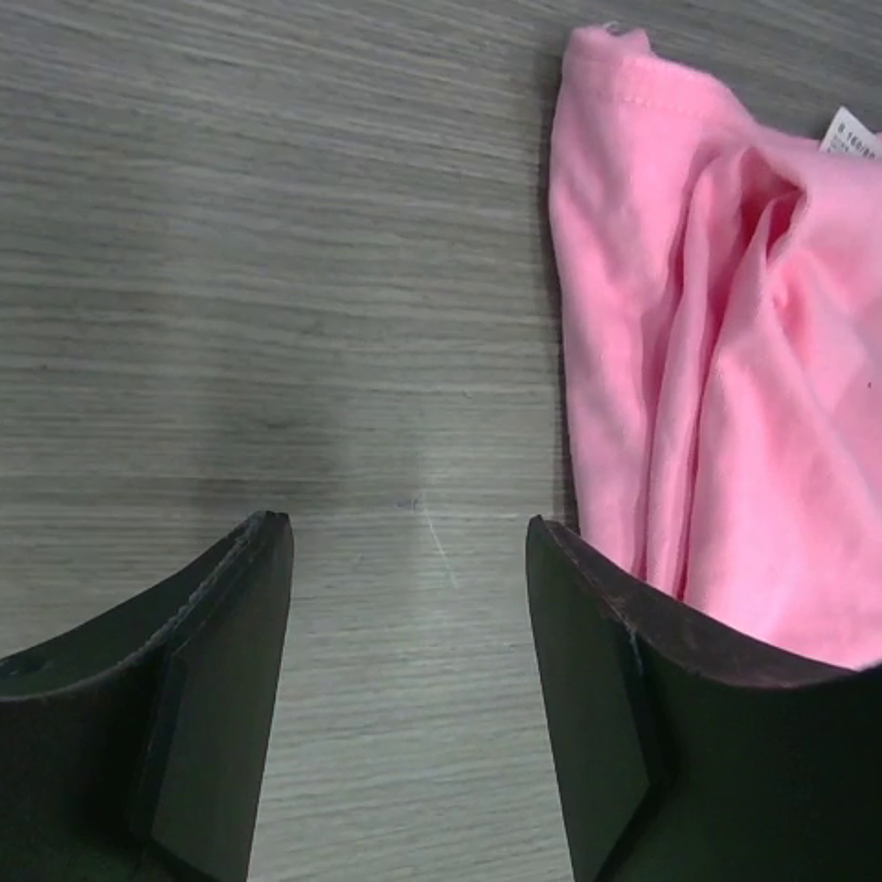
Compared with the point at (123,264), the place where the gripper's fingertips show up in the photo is lower.
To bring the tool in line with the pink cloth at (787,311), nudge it right.
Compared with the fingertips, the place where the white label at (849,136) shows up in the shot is higher.
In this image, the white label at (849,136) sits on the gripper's right.
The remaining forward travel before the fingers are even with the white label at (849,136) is 16 centimetres.
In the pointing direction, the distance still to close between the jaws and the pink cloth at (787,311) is 7 centimetres.
